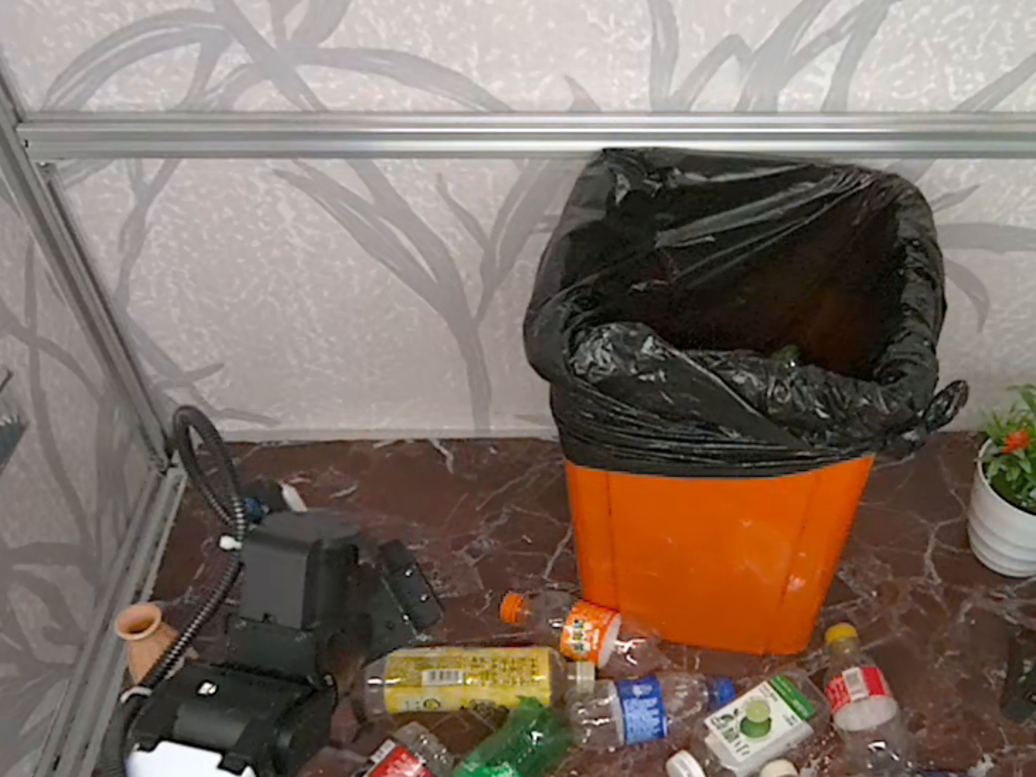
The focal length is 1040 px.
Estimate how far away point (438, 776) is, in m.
0.905
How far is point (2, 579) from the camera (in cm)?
98.1
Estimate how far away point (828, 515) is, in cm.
86.5
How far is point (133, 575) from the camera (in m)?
1.140
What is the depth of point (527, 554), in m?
1.129
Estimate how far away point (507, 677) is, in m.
0.957
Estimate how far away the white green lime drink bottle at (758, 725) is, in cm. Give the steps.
Edges: (708, 758), (808, 692)
True size ≈ 11.5 cm
Size in pixels = √((808 − 708)² + (758 − 692)²) = 120 px
Distance from the camera = focal length × true size ÷ size in pixels = 1040 × 11.5 ÷ 120 = 99.7 cm
